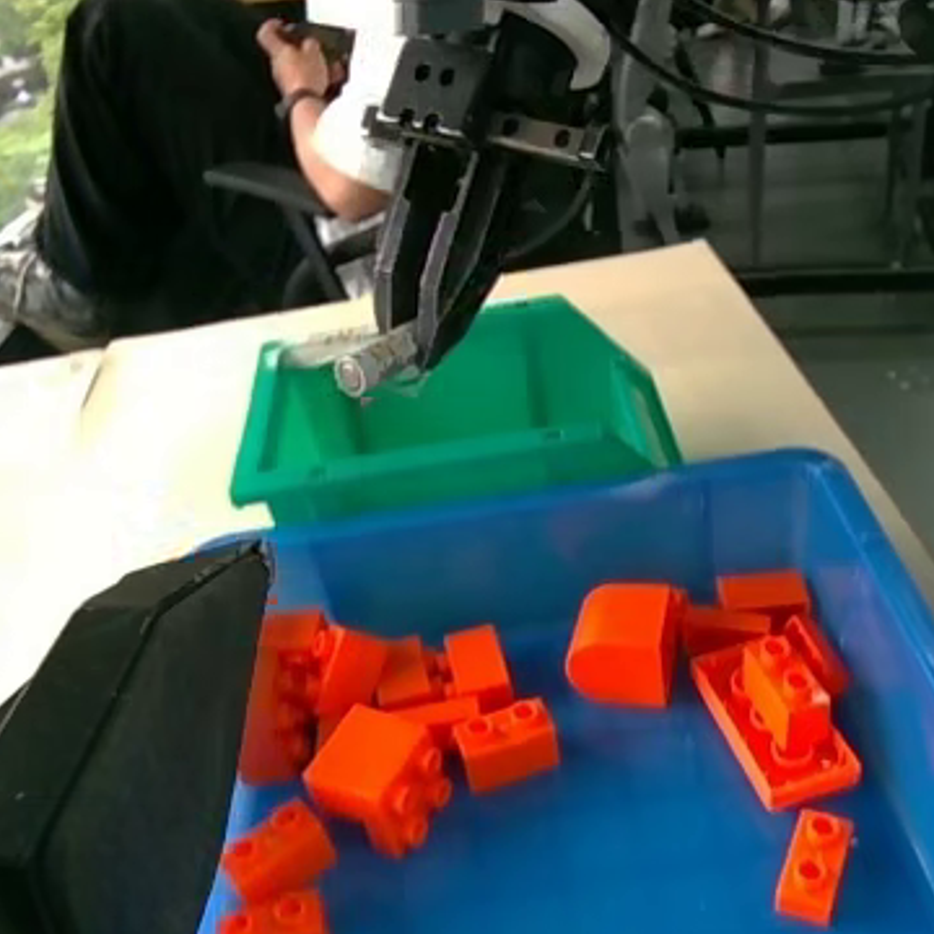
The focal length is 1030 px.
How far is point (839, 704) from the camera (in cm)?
33.1
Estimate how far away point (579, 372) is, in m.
0.465
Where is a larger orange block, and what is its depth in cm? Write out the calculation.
Position in the image: (621, 657)
Edges: (615, 704), (631, 586)
Span in the image = √((631 − 615)² + (704 − 586)²) = 119 px
Physical span ≈ 3.9 cm
Depth = focal length × physical span / span in the image = 1030 × 3.9 / 119 = 33.8 cm
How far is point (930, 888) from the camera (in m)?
0.278
